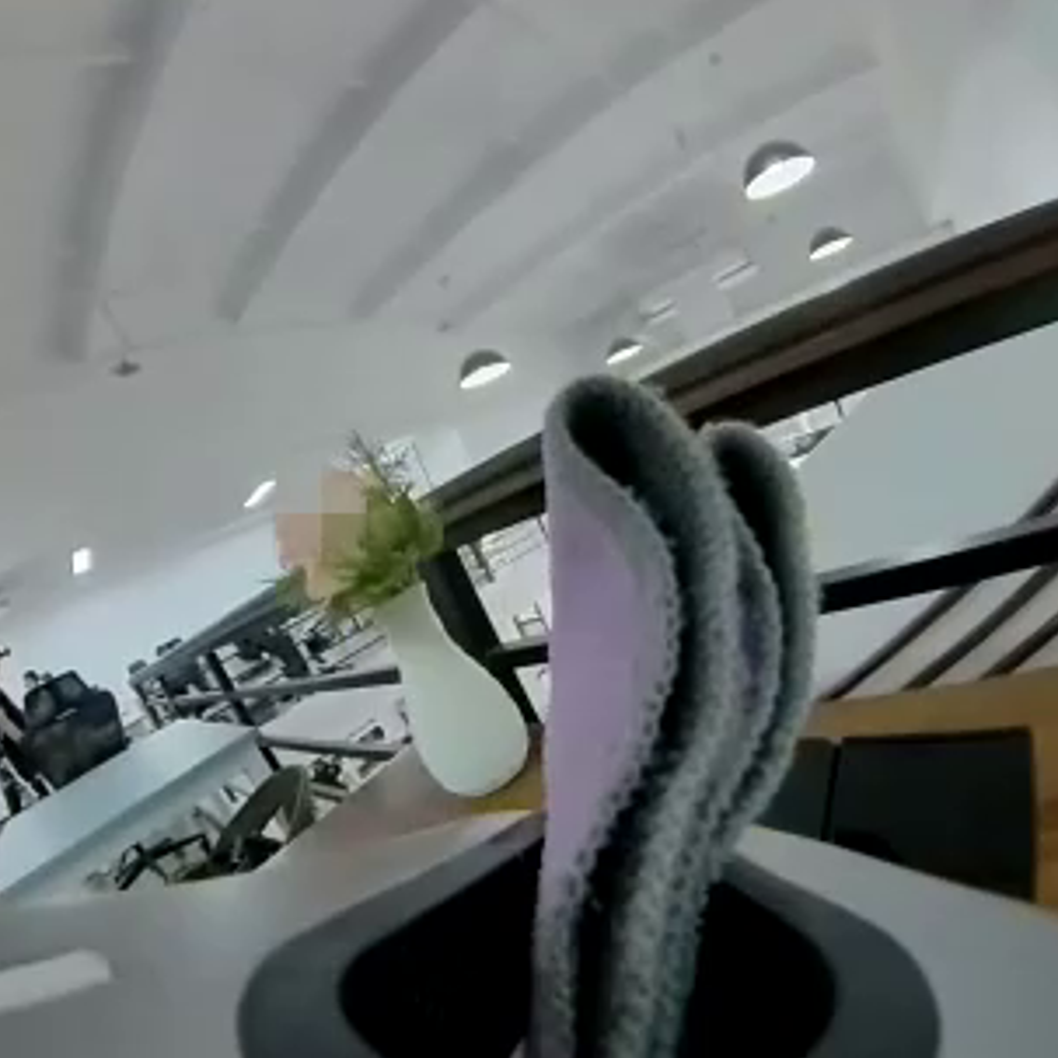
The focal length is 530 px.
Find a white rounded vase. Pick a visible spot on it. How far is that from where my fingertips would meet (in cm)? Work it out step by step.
Where the fingertips would meet: pixel (568, 811), depth ≈ 10.7 cm
White rounded vase: pixel (466, 735), depth ≈ 46.8 cm
Forward = object depth - fingertip depth = 46.8 - 10.7 = 36.1 cm
Right of the fingertips ≈ -11.8 cm
Down from the fingertips ≈ 10.6 cm
Total distance = sqrt(forward^2 + right^2 + down^2) = sqrt(36.1^2 + (-11.8)^2 + 10.6^2) = 39.4 cm
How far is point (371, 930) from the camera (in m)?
0.060
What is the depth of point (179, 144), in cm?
230.2
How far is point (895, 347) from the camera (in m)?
0.378
